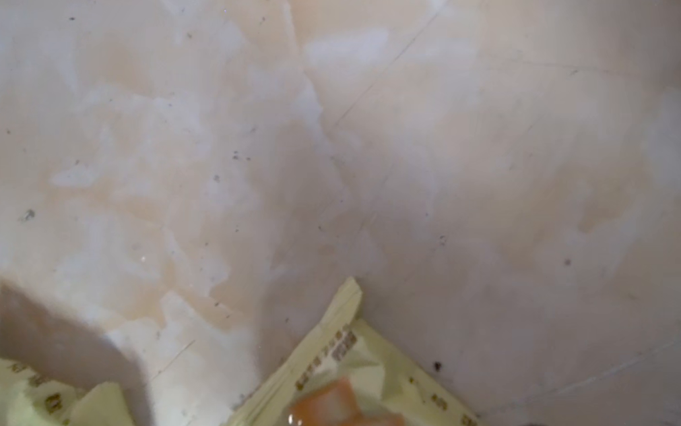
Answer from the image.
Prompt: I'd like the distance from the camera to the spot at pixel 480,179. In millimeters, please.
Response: 120 millimeters

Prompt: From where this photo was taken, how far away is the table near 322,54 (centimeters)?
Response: 13.4 centimeters

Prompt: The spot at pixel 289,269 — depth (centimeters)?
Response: 13.1 centimeters

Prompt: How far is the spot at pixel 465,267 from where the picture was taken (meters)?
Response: 0.119 meters

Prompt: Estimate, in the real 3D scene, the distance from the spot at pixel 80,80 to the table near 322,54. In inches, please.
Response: 3.4 inches

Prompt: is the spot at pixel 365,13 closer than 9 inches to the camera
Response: yes

